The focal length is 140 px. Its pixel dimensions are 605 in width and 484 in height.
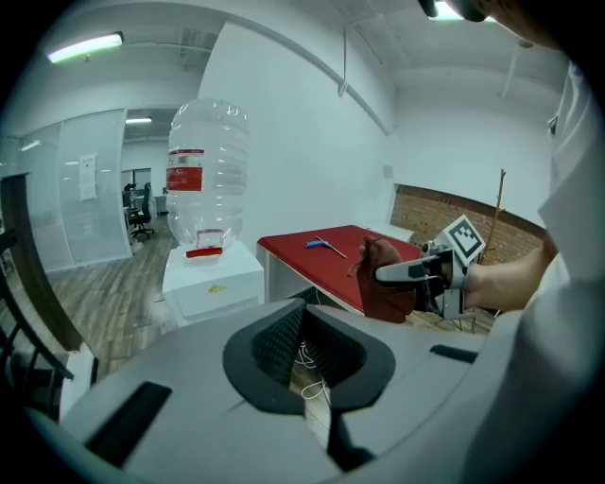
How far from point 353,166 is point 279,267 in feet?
3.79

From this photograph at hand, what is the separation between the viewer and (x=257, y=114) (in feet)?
2.06

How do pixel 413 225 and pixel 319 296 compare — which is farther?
pixel 413 225

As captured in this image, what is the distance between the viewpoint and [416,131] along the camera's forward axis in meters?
1.36

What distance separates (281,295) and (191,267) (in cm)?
92.9

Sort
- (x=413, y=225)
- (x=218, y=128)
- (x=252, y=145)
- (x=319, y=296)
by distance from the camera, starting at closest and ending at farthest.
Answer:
1. (x=218, y=128)
2. (x=252, y=145)
3. (x=319, y=296)
4. (x=413, y=225)

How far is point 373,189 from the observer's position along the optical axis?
1635 mm

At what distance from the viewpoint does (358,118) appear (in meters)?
1.11

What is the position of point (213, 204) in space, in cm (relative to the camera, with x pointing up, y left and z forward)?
(8.5, 22.9, 32.1)

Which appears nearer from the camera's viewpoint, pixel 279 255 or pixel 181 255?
pixel 181 255

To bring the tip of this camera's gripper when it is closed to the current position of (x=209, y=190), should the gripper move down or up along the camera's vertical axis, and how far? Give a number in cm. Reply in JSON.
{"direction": "up", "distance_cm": 16.8}

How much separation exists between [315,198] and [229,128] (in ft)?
2.84

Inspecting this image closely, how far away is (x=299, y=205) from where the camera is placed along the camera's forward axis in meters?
1.02

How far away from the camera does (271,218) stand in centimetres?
91.1

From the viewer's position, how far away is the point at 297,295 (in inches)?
51.24

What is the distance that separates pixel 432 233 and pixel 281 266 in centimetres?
208.6

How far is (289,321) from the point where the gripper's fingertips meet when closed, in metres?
0.03

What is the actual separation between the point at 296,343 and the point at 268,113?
1.00 m

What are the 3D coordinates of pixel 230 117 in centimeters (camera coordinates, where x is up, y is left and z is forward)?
(29.2, 17.8, 26.0)

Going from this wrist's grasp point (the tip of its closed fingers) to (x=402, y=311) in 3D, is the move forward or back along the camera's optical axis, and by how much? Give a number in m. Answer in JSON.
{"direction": "forward", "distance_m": 0.078}

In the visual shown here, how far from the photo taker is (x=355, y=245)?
93.8cm

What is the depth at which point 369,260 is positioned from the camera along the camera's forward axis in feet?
0.74

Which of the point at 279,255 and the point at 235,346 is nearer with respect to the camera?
the point at 235,346

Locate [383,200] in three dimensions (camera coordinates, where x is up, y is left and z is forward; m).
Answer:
(0.543, -1.157, 1.880)

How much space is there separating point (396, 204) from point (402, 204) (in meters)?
0.09

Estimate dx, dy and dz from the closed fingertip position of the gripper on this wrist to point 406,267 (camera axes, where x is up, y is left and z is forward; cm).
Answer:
(0.8, -14.8, 7.6)

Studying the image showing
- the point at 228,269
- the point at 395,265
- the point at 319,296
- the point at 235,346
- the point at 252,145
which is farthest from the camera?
the point at 319,296
